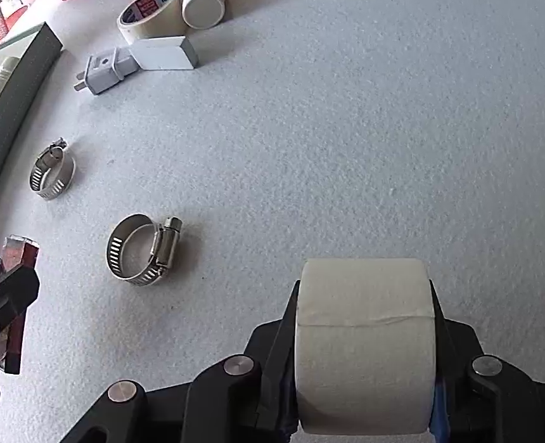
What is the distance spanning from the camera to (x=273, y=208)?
0.618 ft

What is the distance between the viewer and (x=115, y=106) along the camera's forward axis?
0.259m

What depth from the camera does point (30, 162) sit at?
0.267 meters

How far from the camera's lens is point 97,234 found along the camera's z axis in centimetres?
21.5

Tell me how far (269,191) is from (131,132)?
0.113 meters

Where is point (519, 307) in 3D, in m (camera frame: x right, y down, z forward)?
(0.100, 0.038, 0.136)

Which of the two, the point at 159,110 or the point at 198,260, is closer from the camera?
the point at 198,260

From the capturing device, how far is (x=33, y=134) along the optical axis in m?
0.282

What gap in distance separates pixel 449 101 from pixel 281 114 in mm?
93

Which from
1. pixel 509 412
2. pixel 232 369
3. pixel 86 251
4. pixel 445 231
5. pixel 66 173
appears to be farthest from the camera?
pixel 66 173

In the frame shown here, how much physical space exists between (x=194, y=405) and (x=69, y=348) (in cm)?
16.0

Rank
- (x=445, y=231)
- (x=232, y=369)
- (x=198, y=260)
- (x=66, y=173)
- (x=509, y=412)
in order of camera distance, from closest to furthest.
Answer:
(x=509, y=412) < (x=232, y=369) < (x=445, y=231) < (x=198, y=260) < (x=66, y=173)

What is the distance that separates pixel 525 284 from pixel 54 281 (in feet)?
0.827

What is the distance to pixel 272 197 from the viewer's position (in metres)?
0.191

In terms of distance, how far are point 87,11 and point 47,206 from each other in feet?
0.831

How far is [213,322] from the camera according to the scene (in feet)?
0.569

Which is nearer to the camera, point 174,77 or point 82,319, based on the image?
point 82,319

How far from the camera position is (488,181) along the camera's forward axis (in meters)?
0.162

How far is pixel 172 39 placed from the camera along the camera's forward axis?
236mm

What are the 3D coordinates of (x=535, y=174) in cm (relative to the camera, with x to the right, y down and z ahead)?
(12.4, -2.1, 15.5)

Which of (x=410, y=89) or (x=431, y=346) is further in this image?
(x=410, y=89)

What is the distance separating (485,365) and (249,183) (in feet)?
0.485

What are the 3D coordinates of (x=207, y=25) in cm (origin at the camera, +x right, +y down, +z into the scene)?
(-5.5, -14.2, 26.3)
